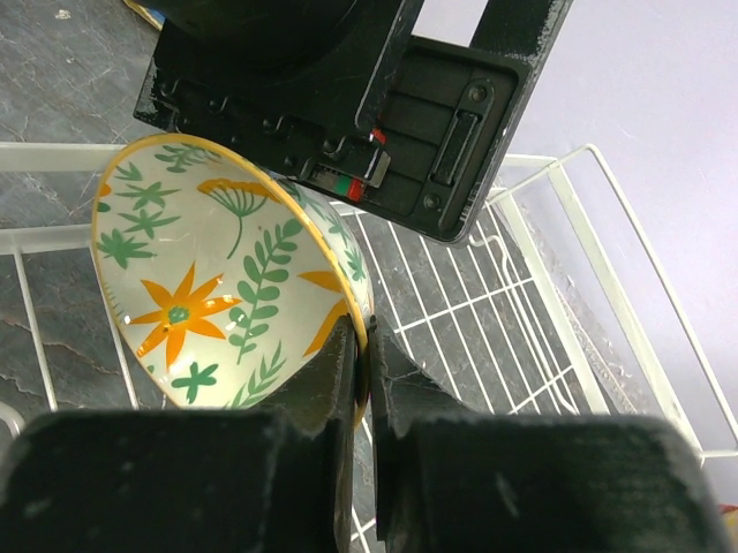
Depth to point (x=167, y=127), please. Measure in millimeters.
159mm.

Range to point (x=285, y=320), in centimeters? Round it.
19cm.

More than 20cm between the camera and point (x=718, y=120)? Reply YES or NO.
YES.

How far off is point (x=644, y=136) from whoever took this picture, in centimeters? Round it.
40cm.

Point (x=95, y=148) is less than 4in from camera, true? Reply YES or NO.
NO.

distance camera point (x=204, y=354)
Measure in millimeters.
194mm.

